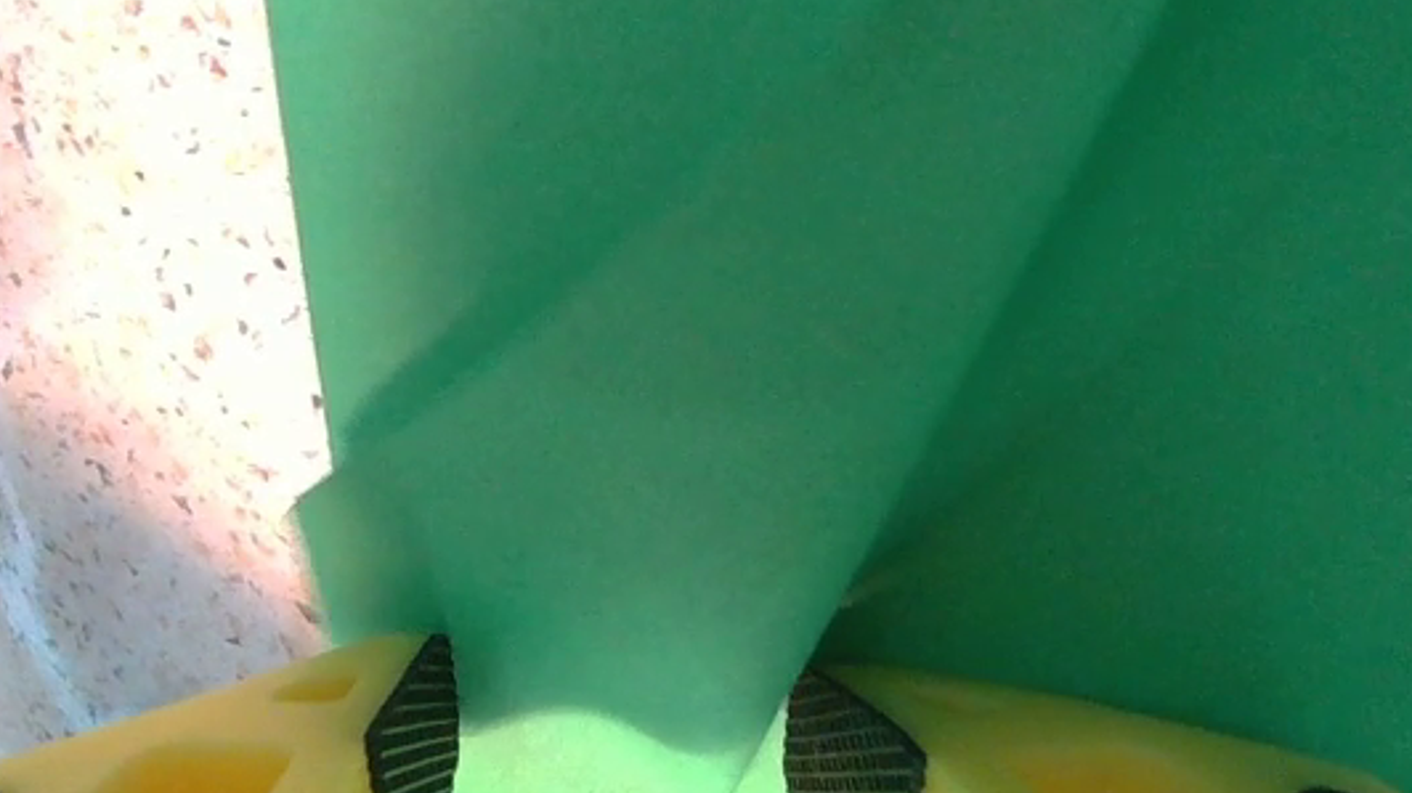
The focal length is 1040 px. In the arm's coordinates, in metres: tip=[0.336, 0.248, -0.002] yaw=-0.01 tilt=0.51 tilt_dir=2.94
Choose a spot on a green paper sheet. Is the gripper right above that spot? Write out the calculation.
Green paper sheet: at (816, 112)
Spot straight below the gripper: (658, 675)
Gap right in the image ≈ 0.012 m
Gap up in the image ≈ 0.053 m
Image right, in the arm's axes = (cos(yaw), sin(yaw)) = (cos(-0.01), sin(-0.01)) = (1.000, -0.010)
Image up, in the arm's axes = (-sin(yaw), cos(yaw)) = (0.010, 1.000)
Move = gap right × image right + gap up × image up = 0.012 × (1.000, -0.010) + 0.053 × (0.010, 1.000) = (0.013, 0.053) m
Goal = tip + move = (0.336, 0.248) + (0.013, 0.053) = (0.349, 0.301) m
Length of the move = √(0.013² + 0.053²) = 0.055 m
Lined up (within 0.02 m)? 0.055 ≥ 0.02, so no
